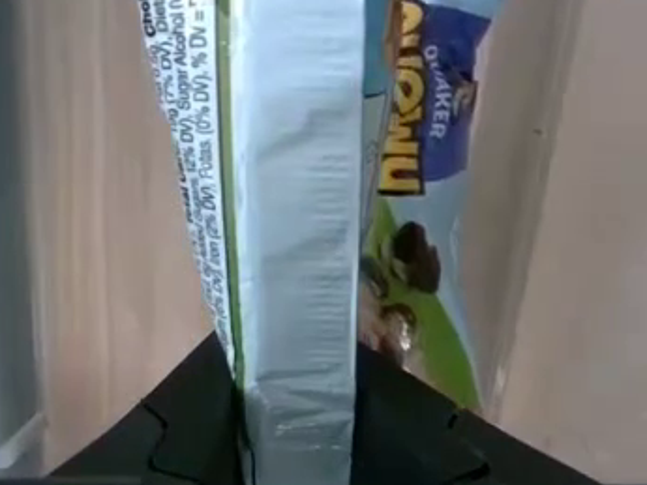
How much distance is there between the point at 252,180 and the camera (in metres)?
0.07

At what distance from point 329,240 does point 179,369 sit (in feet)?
0.10

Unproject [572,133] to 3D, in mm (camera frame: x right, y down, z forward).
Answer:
(57, -25, 151)

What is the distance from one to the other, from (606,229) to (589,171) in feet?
0.05

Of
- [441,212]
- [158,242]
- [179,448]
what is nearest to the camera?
[179,448]

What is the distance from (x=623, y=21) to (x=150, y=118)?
112mm

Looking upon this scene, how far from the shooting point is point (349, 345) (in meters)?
0.07

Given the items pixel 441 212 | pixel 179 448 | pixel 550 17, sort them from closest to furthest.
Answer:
pixel 179 448 < pixel 441 212 < pixel 550 17

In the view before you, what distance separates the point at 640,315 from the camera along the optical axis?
0.527 ft

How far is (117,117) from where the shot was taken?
0.519ft

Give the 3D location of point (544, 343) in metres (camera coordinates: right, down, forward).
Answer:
(0.056, 0.026, 0.165)

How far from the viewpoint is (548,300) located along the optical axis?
6.39 inches

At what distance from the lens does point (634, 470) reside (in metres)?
0.17

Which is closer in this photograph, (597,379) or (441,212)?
(441,212)

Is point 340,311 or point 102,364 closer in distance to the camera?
point 340,311

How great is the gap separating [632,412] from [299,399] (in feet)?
0.41

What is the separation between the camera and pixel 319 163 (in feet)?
0.23

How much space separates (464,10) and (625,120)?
56 mm

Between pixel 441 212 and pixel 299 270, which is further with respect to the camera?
pixel 441 212

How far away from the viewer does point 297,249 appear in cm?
7.1

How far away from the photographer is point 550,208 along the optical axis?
0.513 ft

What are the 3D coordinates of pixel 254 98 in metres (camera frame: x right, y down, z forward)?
(-0.008, -0.016, 0.067)
